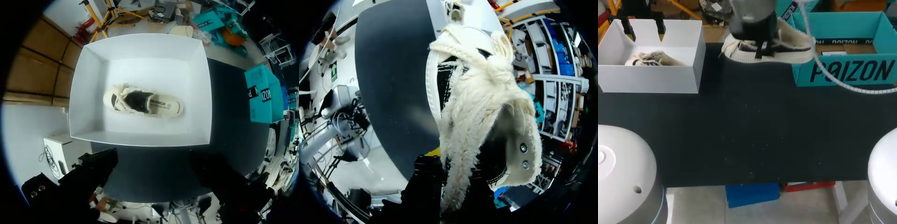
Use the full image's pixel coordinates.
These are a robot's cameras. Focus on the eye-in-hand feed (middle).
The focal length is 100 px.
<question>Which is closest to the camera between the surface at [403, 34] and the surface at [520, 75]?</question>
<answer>the surface at [403, 34]</answer>
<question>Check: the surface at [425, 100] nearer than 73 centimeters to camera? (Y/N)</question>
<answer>Y</answer>
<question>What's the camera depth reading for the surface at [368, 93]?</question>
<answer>28 centimeters</answer>
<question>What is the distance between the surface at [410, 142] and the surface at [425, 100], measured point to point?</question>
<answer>18 centimeters</answer>
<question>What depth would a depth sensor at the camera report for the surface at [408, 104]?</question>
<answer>35 centimeters</answer>
